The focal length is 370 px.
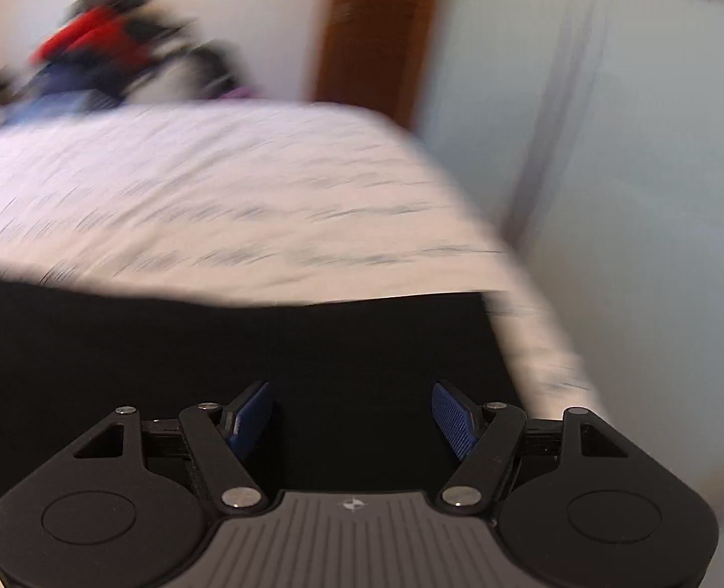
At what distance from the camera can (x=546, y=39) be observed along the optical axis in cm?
67.8

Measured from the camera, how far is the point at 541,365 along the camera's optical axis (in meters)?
0.203

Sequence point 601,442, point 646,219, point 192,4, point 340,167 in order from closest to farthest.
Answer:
point 601,442, point 340,167, point 646,219, point 192,4

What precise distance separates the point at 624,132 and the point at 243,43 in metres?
2.291

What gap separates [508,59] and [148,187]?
0.971 metres

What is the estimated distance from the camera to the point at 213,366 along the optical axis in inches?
6.59

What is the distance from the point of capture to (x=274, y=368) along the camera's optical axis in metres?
0.168

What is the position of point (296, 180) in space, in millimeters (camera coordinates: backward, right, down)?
(-379, -68, -120)

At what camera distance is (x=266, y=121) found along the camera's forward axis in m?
0.583

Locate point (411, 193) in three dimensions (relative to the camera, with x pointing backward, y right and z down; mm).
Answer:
(-384, 52, -105)

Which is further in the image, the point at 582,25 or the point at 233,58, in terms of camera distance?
the point at 233,58

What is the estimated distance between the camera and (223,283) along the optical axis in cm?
23.0

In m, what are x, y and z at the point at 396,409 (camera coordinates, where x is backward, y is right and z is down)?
(-0.156, 0.015, 0.050)

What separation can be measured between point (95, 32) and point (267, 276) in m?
2.020

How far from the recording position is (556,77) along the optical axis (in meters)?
0.674

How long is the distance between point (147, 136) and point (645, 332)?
88.7 centimetres

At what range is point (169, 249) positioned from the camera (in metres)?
0.252

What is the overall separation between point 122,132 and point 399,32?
2280 millimetres

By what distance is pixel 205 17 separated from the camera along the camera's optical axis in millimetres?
1745

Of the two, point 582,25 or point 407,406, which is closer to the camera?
point 407,406

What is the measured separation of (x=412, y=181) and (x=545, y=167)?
531 mm

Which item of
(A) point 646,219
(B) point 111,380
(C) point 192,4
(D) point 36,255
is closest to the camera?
(B) point 111,380

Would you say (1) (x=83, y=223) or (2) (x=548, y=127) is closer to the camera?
(1) (x=83, y=223)
